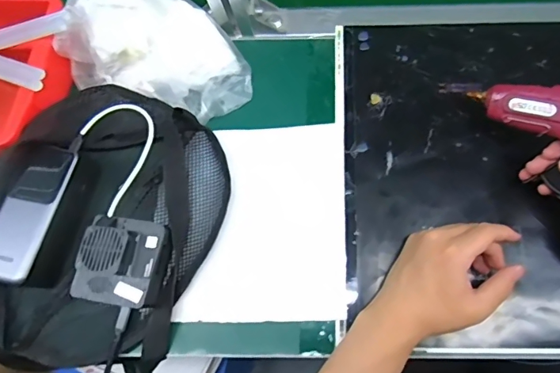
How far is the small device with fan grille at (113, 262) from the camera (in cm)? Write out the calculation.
Edge pixels: (76, 254), (166, 271)
True span: about 8.6 cm
Span in the image = sqrt((166 - 76)^2 + (271 - 254)^2) = 92 px
Focal length: about 440 px
Distance = focal length * true span / span in the image = 440 * 8.6 / 92 = 41.1 cm
